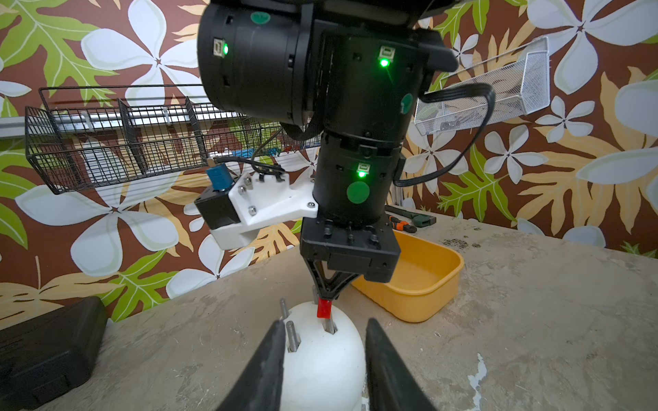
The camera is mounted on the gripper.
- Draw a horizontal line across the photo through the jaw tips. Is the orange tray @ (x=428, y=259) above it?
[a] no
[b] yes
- b
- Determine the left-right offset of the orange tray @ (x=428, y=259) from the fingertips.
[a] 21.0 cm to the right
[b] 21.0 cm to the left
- a
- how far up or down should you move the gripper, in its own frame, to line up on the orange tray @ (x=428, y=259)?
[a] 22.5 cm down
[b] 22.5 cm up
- a
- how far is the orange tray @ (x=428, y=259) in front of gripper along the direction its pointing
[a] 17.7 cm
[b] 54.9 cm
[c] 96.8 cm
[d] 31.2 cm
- d
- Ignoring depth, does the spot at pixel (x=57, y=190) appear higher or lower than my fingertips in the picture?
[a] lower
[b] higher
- b
